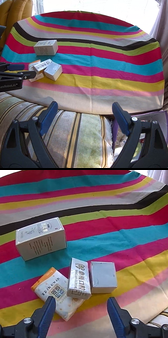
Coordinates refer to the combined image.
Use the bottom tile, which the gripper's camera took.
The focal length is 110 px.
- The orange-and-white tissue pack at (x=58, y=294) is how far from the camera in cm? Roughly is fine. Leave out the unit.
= 15
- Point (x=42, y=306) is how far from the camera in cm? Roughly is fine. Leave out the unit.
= 17
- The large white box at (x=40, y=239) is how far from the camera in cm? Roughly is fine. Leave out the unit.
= 20
